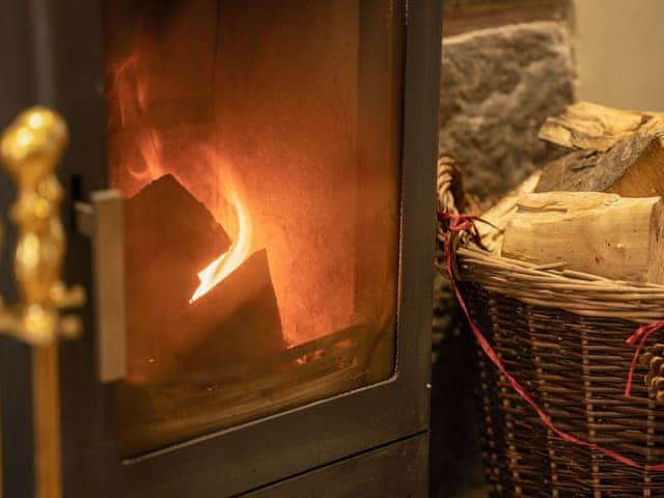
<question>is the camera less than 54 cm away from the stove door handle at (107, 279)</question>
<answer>no</answer>
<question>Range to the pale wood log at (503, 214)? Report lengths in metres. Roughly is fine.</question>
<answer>The camera is 1.90 m from the pale wood log at (503, 214).</answer>
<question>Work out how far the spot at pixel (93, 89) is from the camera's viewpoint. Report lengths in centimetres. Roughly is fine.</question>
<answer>The spot at pixel (93, 89) sits about 138 cm away.</answer>
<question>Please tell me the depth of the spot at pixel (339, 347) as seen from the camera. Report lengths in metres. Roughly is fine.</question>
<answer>1.65 m.</answer>
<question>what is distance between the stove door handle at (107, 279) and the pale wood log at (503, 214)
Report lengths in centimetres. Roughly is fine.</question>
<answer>68 cm</answer>
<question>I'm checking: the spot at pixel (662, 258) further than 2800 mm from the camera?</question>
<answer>no</answer>
